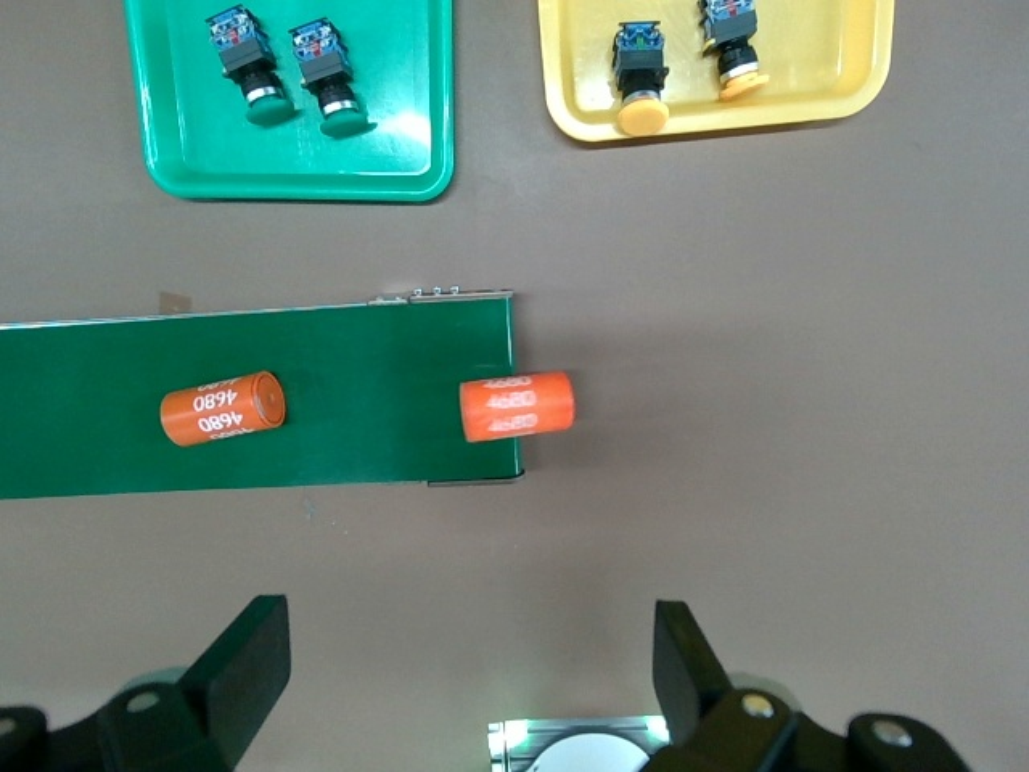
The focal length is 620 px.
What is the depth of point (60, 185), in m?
0.535
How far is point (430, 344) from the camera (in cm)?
49.6
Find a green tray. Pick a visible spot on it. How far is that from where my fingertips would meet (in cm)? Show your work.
Where the fingertips would meet: at (477, 615), depth ≈ 16.4 cm
Green tray: at (201, 148), depth ≈ 52.4 cm
Ahead = object depth - fingertip depth = 52.4 - 16.4 = 36.0 cm
Right of the fingertips ≈ -25.8 cm
Down from the fingertips ≈ -26.3 cm
Distance = √(ahead² + right² + down²) = √(36.0² + (-25.8)² + (-26.3)²) = 51.5 cm
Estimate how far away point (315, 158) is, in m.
0.525
